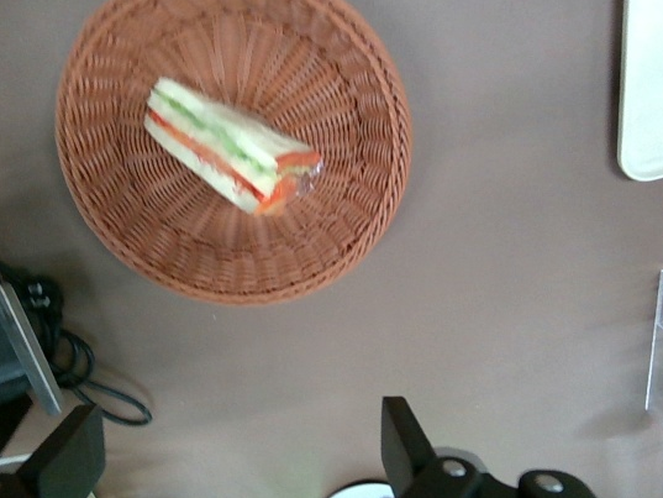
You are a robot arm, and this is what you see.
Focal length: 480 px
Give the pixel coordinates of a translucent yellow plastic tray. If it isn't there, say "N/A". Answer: N/A
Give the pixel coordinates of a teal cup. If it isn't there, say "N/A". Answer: N/A
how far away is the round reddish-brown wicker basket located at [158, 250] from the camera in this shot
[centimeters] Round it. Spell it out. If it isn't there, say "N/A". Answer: Forty-four centimetres
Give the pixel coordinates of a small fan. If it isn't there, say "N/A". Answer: N/A
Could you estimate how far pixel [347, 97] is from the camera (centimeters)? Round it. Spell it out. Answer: Forty-two centimetres
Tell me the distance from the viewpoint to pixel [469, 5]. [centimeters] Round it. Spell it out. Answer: Forty-one centimetres
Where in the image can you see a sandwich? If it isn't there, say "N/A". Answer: [232, 146]
